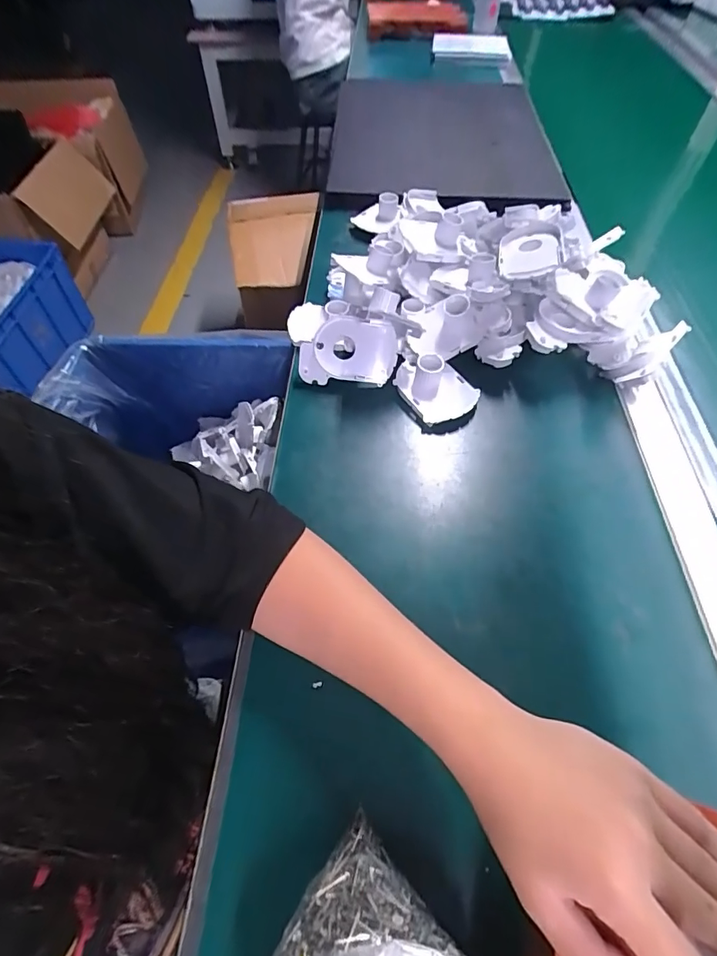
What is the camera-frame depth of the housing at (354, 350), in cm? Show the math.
Edge pixels: (299, 350), (397, 350)
Real span across the line of sight ≈ 10.7 cm
Apparent span = 397 - 299 = 98 px
Focal length ≈ 460 px
Distance from the camera = focal length × real span / apparent span = 460 × 10.7 / 98 = 50.2 cm
